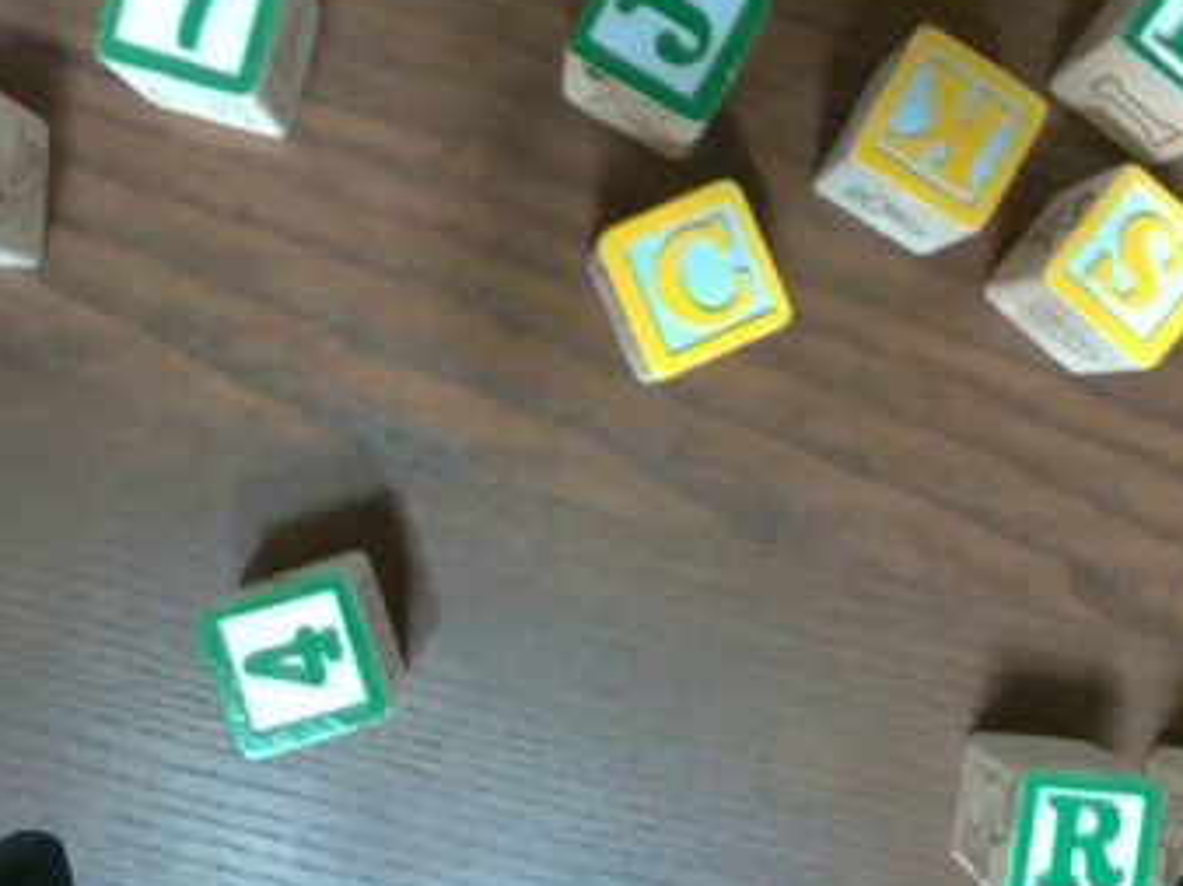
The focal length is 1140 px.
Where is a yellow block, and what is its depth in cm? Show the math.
Pixel: (684, 257)
Edges: (613, 314), (764, 249)
Span in the image = √((764 − 613)² + (314 − 249)²) = 164 px
Physical span ≈ 3.2 cm
Depth = focal length × physical span ÷ span in the image = 1140 × 3.2 ÷ 164 = 22.2 cm
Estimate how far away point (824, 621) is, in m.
0.255
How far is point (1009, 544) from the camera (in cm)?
25.7
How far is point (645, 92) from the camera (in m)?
0.215
